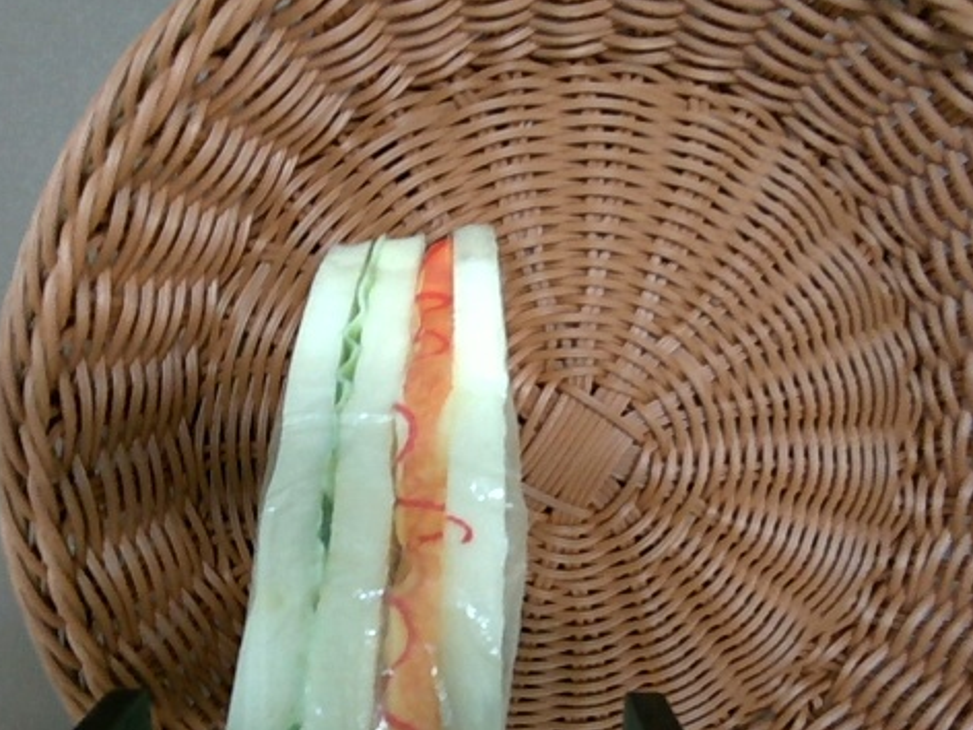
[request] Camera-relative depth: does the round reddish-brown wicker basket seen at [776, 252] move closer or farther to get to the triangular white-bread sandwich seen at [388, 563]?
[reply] Closer.
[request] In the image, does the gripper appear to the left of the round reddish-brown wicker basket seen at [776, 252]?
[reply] Yes.
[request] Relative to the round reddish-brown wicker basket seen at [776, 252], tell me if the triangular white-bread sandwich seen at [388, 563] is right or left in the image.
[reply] Left.
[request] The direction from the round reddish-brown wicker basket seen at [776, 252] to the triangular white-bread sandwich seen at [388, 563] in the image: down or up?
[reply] Down.
